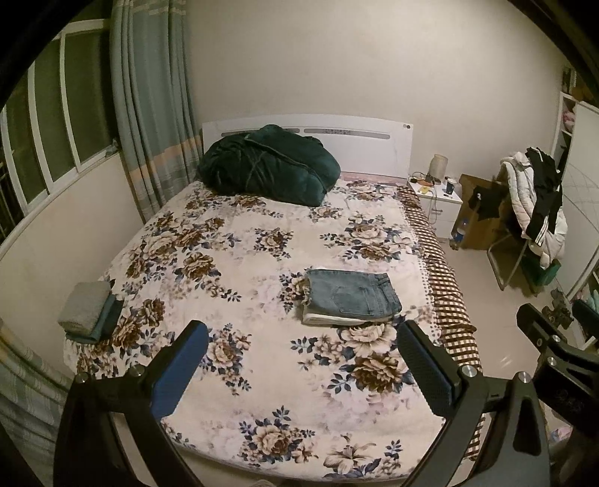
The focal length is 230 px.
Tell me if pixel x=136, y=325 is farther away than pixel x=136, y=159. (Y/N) N.
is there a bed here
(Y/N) Y.
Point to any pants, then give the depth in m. x=350, y=297, 0.754 m
